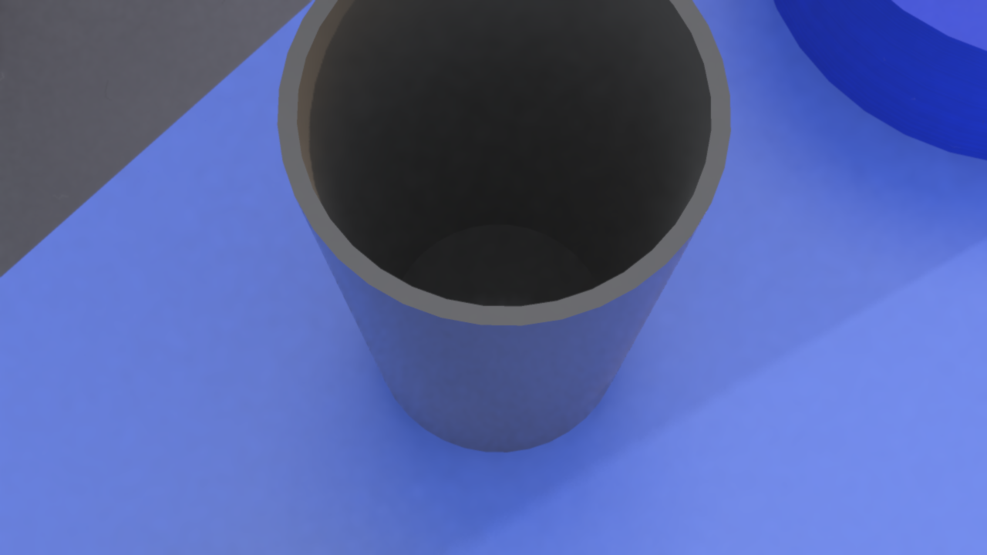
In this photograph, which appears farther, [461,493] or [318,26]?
[461,493]

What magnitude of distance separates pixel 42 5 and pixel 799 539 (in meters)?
0.439

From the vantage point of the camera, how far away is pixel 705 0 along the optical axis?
1.650ft

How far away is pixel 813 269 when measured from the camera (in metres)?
0.484

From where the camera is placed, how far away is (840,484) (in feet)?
1.540

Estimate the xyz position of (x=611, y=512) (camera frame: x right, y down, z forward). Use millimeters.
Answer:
(23, 45, 467)

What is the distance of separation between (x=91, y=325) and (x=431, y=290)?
0.068 meters

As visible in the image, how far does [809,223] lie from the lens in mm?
487

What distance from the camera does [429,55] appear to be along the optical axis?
0.415 metres

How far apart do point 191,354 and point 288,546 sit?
4.3 cm

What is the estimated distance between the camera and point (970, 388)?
47.6 cm

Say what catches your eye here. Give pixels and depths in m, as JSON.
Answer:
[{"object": "cup", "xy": [503, 191], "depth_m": 0.469}]

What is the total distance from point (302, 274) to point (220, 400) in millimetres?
30

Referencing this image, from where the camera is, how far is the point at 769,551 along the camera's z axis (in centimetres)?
46.5

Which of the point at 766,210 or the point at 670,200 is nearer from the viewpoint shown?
the point at 670,200

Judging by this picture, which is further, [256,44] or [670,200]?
[256,44]

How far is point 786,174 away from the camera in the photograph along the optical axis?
490 millimetres

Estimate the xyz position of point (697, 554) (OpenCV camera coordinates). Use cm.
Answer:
(3.9, 5.3, 46.5)
